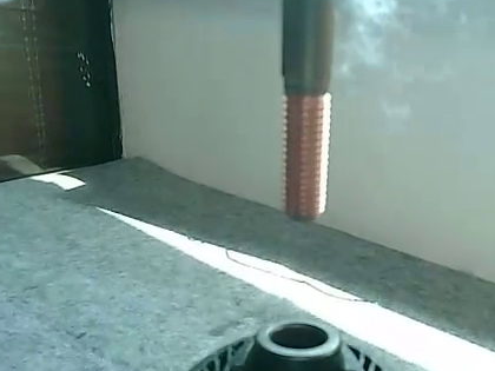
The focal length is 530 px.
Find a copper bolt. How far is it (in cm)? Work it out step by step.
Position in the image: (307, 112)
Endpoints: (306, 219), (308, 96)
Apparent span = sqrt((308 - 306)**2 + (219 - 96)**2) = 123 px
Physical span ~ 2.5 cm
Distance = focal length * physical span / apparent span = 530 * 2.5 / 123 = 10.8 cm
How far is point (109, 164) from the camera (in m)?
0.740
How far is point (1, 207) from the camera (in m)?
0.577
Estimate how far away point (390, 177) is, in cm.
53.0
